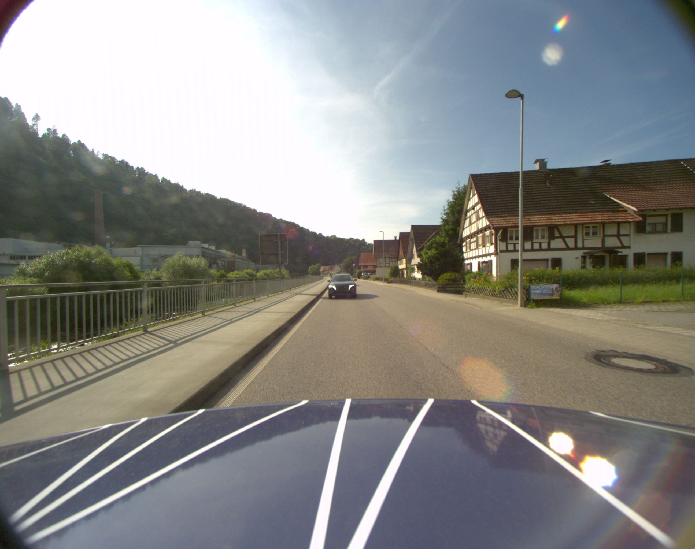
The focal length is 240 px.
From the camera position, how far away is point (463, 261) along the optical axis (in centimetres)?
2199

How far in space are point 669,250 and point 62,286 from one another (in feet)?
189

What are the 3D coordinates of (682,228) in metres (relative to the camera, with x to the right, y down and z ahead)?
(22.24, -3.24, 16.29)

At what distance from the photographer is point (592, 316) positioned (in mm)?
7961

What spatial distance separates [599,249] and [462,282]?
9097 mm

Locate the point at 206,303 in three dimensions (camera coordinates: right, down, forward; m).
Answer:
(-4.90, 0.91, 8.38)

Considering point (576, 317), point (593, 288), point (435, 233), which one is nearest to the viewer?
point (576, 317)

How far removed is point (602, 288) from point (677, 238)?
10108mm

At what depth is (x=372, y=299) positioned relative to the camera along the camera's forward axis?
1608cm

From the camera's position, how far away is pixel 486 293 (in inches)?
464

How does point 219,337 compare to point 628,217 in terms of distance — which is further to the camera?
point 628,217

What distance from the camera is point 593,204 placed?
59.8 feet

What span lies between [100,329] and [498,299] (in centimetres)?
1300

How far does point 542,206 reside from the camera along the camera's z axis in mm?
18782

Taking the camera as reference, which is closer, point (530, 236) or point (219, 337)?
point (219, 337)

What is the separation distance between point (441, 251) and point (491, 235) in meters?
3.92

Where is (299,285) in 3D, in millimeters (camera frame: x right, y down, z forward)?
(-5488, 916, 27225)

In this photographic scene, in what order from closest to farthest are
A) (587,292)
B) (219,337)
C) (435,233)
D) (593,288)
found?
(219,337) < (587,292) < (593,288) < (435,233)

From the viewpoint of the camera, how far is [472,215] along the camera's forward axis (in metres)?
23.4

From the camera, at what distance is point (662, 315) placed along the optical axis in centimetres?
751

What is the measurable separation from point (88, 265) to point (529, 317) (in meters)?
47.7

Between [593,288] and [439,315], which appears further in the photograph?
[593,288]

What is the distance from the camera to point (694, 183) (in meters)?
18.1
